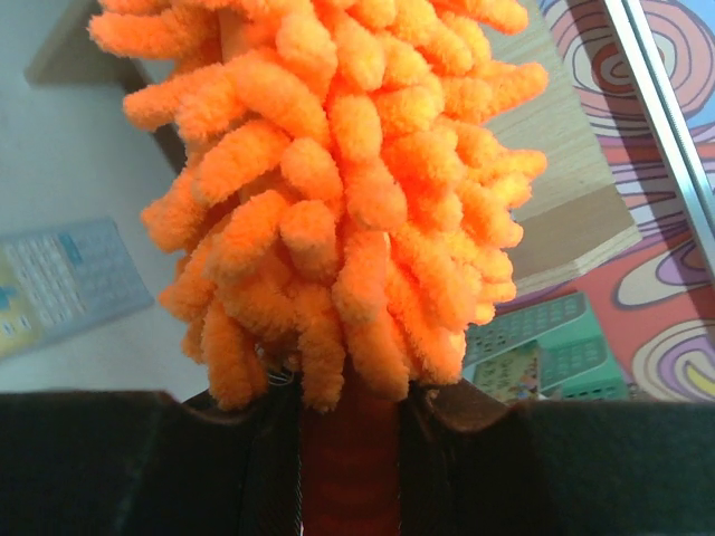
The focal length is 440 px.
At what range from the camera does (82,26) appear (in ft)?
1.106

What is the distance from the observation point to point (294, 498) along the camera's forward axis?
9.4cm

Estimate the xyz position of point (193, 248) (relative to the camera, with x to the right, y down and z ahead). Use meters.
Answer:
(-0.034, -0.005, 0.092)

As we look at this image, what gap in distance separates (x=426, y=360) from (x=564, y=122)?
1.064 feet

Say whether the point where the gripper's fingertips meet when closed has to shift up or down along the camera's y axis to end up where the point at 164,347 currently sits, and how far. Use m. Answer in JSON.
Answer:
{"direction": "down", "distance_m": 0.049}

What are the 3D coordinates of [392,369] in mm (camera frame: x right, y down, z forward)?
(7, 19, 87)

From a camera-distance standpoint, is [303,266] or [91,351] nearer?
[303,266]

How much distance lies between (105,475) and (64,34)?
1.379 ft

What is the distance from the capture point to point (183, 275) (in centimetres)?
9.0

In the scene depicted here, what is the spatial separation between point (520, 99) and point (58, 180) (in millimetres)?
389

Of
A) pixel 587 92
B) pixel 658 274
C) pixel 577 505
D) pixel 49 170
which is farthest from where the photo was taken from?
pixel 658 274

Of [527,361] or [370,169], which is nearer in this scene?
[370,169]

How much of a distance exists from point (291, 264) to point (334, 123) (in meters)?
0.028

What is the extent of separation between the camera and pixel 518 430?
0.037 m

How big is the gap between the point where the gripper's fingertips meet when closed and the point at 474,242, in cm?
6.4

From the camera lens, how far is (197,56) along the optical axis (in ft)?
0.297

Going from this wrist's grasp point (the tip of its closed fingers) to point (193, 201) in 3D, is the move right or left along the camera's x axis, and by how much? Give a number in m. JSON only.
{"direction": "left", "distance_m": 0.030}

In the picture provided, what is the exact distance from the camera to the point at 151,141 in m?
0.457

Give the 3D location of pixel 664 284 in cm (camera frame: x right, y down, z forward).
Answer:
(44.5, 1.6, 63.3)

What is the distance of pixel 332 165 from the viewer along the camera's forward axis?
3.21 inches

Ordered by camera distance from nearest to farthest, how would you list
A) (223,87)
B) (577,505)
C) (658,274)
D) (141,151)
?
(577,505) → (223,87) → (141,151) → (658,274)

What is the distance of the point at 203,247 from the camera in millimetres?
89

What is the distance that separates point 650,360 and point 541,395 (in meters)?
0.207

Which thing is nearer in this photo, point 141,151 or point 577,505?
point 577,505

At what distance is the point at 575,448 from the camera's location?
3.2cm

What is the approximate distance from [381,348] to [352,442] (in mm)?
25

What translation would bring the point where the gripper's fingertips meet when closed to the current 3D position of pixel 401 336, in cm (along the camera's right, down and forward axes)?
(1.1, -0.4, -6.0)
